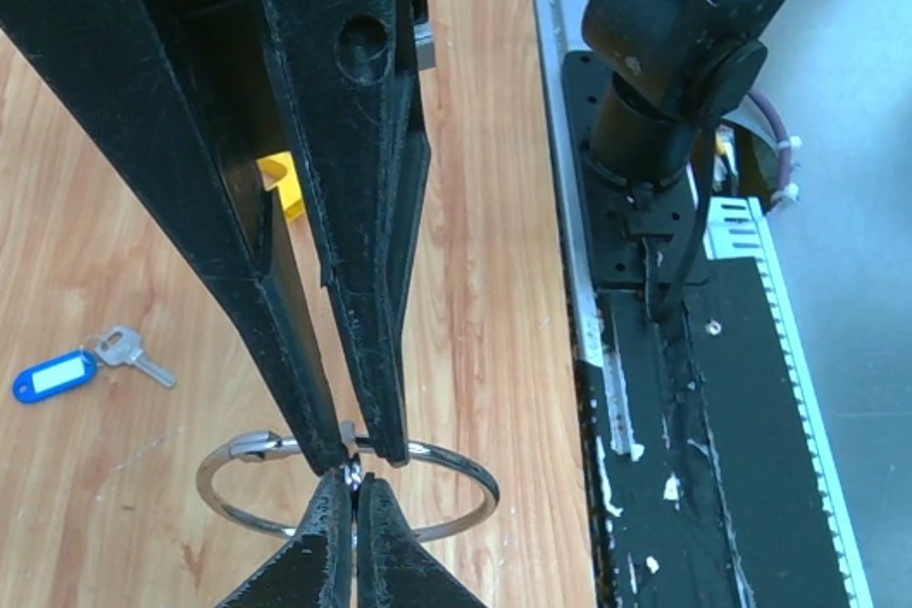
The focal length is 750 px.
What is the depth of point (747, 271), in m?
0.46
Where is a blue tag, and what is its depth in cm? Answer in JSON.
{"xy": [68, 371], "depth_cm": 41.6}
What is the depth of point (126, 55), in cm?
10.5
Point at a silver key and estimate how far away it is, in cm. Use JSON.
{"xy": [119, 345], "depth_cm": 42.8}
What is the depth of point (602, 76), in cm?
51.7
